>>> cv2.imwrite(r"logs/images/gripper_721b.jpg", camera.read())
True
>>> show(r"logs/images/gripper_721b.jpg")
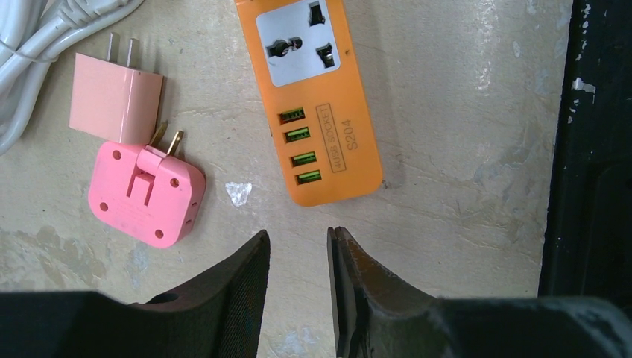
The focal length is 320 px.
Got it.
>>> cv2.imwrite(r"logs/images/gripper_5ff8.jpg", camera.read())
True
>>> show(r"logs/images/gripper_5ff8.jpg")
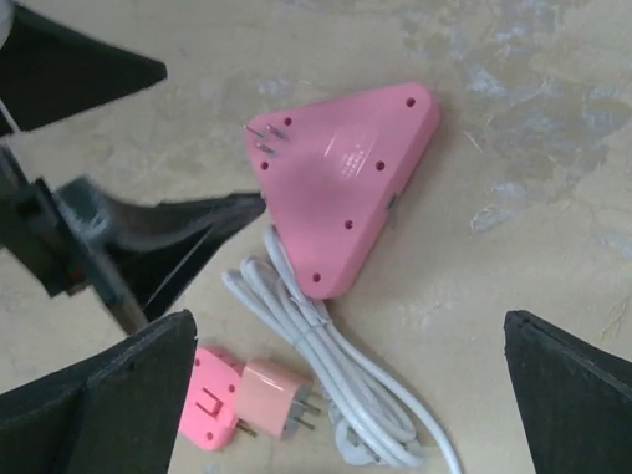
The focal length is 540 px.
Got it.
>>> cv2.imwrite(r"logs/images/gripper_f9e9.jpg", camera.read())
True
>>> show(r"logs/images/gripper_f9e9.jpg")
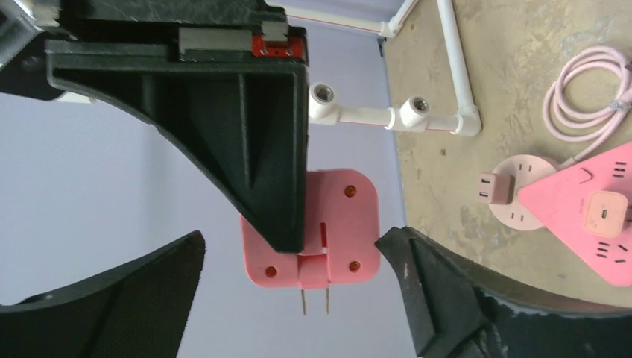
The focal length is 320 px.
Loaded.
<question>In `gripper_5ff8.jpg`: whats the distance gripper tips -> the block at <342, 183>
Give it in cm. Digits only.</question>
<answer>21.0</answer>
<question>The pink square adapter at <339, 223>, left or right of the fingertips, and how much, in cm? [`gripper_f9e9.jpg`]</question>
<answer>right 1.6</answer>
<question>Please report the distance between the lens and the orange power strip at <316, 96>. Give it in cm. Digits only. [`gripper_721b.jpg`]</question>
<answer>15.2</answer>
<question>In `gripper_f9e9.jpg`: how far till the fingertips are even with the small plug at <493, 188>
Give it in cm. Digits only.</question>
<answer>18.4</answer>
